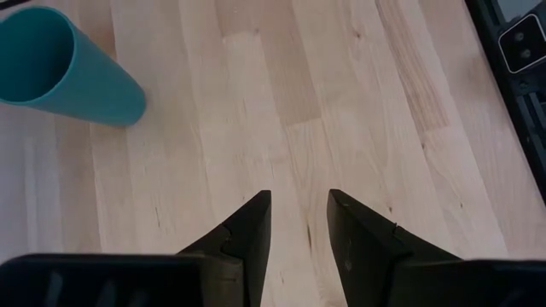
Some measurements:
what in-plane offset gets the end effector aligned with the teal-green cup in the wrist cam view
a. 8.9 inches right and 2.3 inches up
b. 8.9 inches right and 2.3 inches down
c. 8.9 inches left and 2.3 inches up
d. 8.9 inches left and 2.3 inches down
c.
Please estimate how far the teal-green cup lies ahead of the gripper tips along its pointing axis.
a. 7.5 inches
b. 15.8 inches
a.
